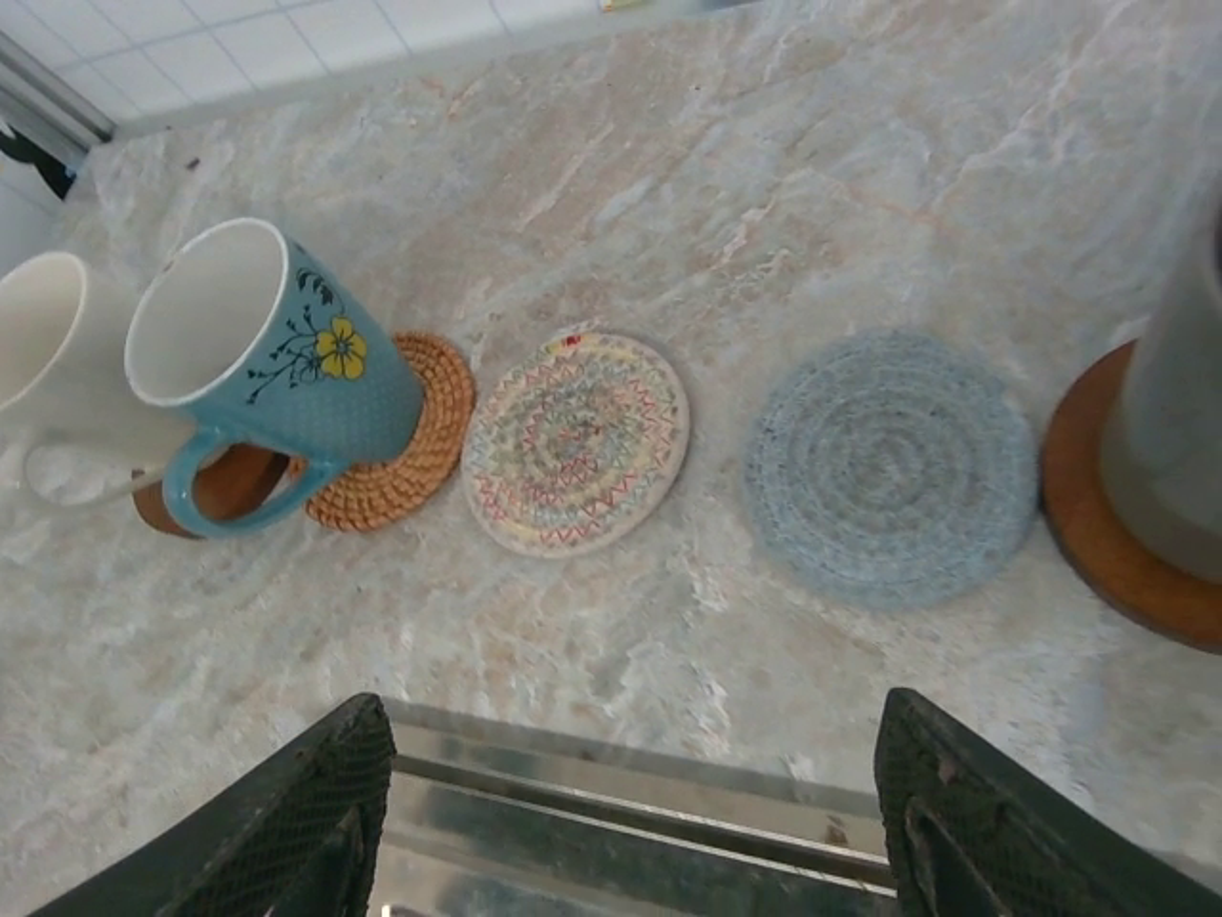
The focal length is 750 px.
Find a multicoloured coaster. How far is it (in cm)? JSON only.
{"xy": [575, 449], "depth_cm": 32.3}
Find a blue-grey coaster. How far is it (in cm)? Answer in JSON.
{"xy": [892, 449], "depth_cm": 27.3}
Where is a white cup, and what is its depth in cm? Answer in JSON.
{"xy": [86, 325], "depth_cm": 30.8}
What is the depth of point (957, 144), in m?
0.319
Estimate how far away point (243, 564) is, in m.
0.376
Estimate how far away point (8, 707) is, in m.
0.398
